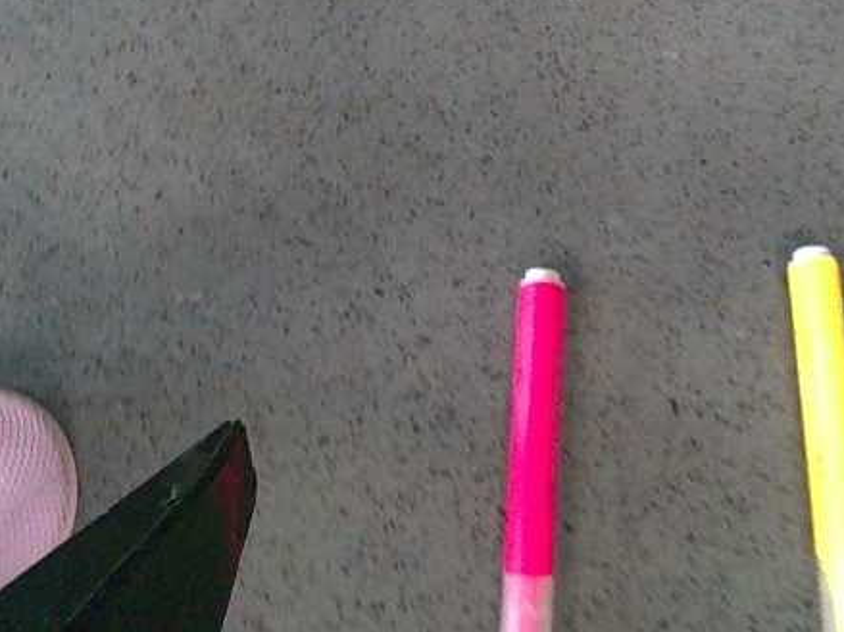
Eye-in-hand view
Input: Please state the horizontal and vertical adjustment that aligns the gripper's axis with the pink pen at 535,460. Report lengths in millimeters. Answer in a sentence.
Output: In the end effector's frame, pointing the fingers straight at the pink pen at 535,460 calls for a shift of 5 mm right and 97 mm down.
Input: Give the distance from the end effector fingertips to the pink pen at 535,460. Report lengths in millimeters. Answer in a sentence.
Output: From the end effector fingertips to the pink pen at 535,460 it is 139 mm.
